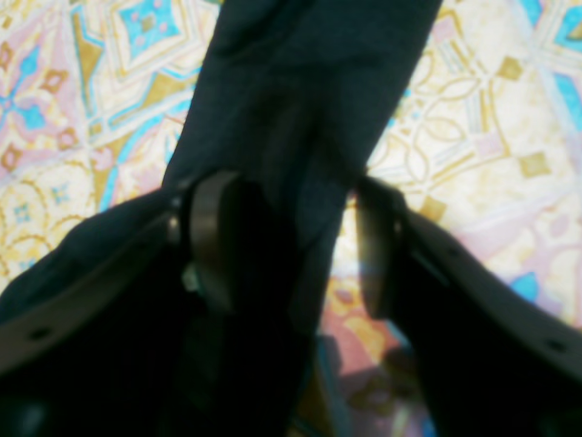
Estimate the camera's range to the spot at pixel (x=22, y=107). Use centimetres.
17.3 centimetres.
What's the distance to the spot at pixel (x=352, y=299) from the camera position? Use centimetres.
11.1 centimetres.
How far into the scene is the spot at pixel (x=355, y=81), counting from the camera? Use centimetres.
10.9 centimetres.
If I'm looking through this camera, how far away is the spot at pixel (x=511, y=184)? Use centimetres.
10.5 centimetres.
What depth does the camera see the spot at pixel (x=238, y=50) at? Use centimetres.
12.3 centimetres.
